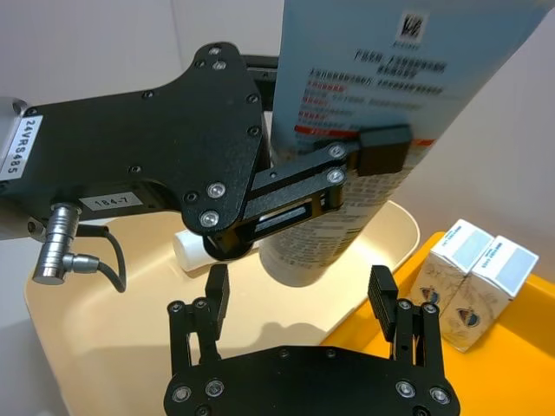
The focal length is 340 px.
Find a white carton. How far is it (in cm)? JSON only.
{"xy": [496, 279], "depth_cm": 27.4}
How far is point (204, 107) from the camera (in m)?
0.131
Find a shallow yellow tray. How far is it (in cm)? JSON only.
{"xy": [504, 376], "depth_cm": 31.5}
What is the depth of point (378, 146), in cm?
10.8
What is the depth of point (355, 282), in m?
0.401
